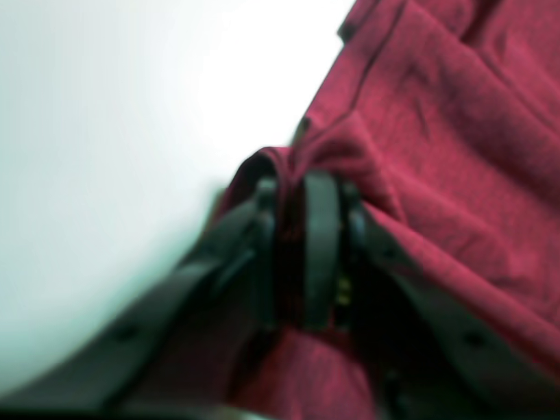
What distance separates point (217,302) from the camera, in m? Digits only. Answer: 0.075
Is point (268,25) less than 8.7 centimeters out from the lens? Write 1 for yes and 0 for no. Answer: 0
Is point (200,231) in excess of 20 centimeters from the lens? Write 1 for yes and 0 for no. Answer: 0
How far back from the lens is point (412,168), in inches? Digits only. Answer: 6.0
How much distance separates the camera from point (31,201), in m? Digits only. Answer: 0.124
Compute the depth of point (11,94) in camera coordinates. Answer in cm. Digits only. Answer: 12.4
